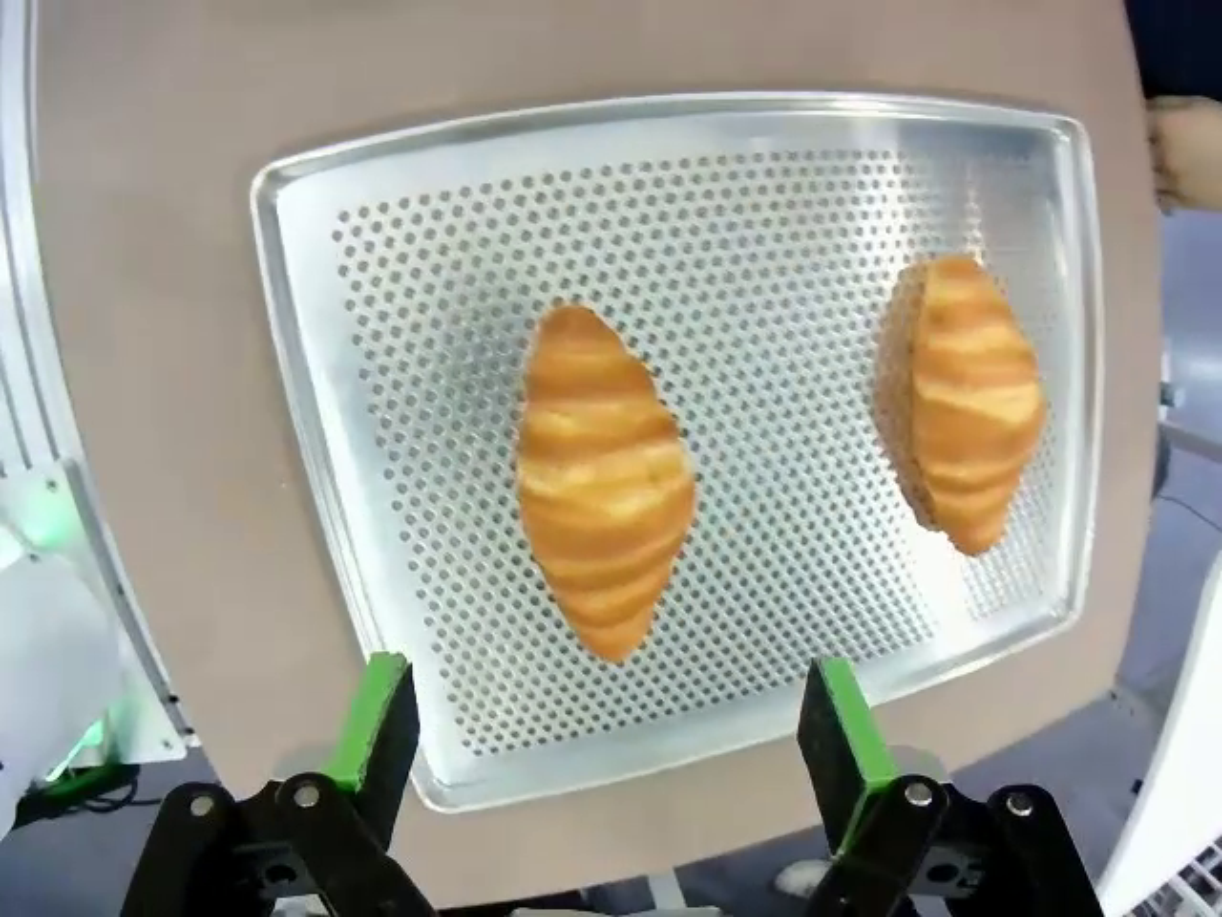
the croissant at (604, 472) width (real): 7cm
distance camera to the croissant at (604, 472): 25cm
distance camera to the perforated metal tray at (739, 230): 27cm
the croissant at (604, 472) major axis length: 14cm
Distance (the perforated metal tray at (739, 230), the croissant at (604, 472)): 12cm
